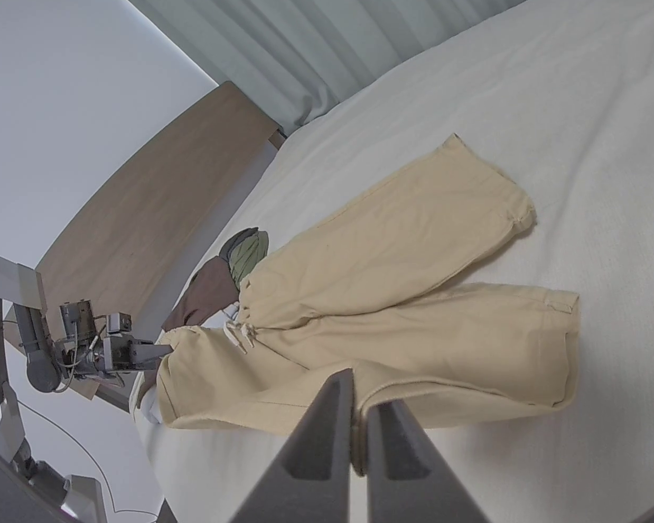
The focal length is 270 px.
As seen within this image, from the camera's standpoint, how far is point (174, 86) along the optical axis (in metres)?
1.122

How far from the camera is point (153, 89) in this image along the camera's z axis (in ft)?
3.458

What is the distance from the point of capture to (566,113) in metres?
0.223

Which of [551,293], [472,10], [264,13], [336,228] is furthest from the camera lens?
[264,13]

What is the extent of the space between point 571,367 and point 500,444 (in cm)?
6.7

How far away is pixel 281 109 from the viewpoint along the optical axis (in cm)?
128.3

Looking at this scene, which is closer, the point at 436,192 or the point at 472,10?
the point at 436,192

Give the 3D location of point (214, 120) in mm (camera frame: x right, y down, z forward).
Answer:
(-567, -672, 1193)

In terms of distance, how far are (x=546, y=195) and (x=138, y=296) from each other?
1.145 m

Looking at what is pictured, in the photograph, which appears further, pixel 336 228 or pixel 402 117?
pixel 402 117

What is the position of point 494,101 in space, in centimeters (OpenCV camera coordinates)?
(26.5, -25.2, 34.2)

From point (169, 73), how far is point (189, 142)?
1.479ft

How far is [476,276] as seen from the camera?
0.218m

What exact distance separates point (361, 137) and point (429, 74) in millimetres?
286

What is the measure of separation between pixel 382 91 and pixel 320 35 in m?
0.482

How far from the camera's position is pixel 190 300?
65.6 centimetres

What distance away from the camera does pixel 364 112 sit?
0.787 m

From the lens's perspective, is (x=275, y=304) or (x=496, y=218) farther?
(x=275, y=304)

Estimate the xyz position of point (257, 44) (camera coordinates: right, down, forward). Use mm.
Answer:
(-352, -993, 1035)

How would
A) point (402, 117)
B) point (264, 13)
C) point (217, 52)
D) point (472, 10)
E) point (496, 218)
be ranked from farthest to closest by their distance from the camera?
1. point (217, 52)
2. point (264, 13)
3. point (472, 10)
4. point (402, 117)
5. point (496, 218)

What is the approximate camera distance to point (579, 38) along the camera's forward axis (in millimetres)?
257

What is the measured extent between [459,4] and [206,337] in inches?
48.33

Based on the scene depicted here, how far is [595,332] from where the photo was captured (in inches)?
4.93
